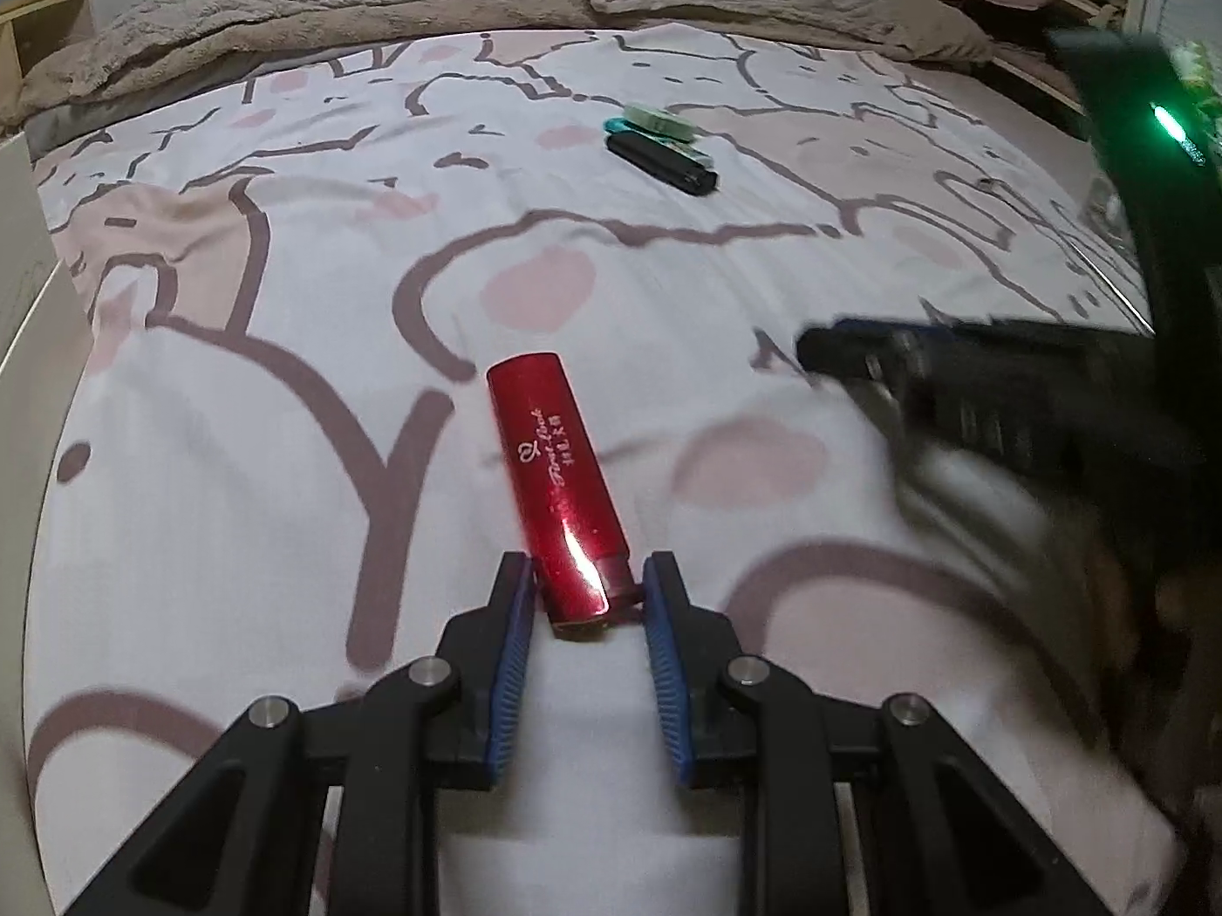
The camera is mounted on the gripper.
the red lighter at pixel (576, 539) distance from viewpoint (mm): 119
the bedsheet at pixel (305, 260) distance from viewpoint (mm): 206
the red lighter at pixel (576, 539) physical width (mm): 21
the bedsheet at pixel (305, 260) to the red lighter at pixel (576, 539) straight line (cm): 18
